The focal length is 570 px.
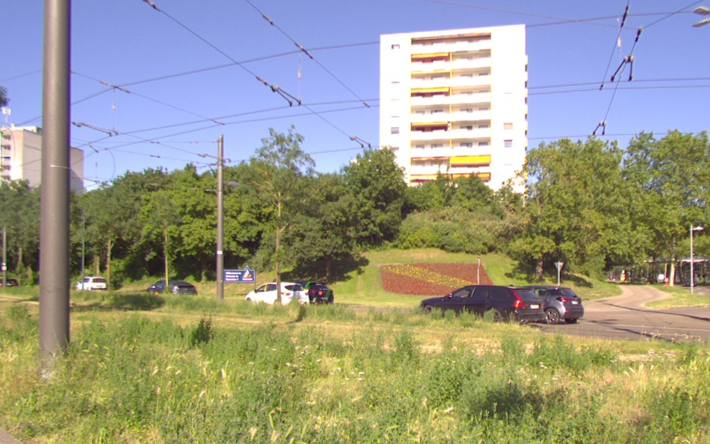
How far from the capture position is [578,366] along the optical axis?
26.3ft

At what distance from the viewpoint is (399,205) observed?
5412cm

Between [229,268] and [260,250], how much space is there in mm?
3915

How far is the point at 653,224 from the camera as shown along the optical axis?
225 feet

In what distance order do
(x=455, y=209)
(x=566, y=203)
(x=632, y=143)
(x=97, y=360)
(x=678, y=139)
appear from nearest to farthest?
(x=97, y=360) < (x=566, y=203) < (x=455, y=209) < (x=678, y=139) < (x=632, y=143)

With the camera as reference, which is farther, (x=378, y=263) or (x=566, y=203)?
(x=378, y=263)

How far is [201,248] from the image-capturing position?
2076 inches

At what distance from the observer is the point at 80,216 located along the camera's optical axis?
48761mm

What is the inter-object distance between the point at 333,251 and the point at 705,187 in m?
54.8

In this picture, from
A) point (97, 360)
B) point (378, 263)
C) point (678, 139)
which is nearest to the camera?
point (97, 360)

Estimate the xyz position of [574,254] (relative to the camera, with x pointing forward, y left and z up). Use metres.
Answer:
(45.81, -18.14, -2.58)

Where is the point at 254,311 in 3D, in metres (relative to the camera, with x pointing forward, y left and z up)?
(21.48, 3.67, -3.23)

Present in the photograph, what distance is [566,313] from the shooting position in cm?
2016

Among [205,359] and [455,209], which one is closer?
[205,359]

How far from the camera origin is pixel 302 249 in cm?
4346

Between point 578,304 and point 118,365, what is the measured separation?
54.9 feet

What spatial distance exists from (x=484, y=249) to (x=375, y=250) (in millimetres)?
10206

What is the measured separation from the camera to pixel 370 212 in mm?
52430

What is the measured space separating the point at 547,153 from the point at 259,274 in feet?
92.9

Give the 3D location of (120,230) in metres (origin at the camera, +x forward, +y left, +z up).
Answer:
(39.12, 15.06, -0.61)

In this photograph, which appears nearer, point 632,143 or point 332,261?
point 332,261

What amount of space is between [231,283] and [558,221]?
2595 cm

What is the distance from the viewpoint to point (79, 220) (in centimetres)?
4843
